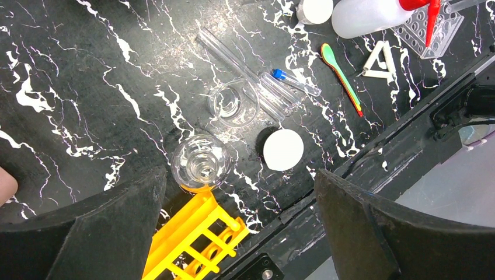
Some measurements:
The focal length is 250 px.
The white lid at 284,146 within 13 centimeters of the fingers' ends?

Nope.

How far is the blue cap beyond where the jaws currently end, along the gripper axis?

About 23.4 centimeters.

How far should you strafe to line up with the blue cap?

Right by 5.6 centimeters.

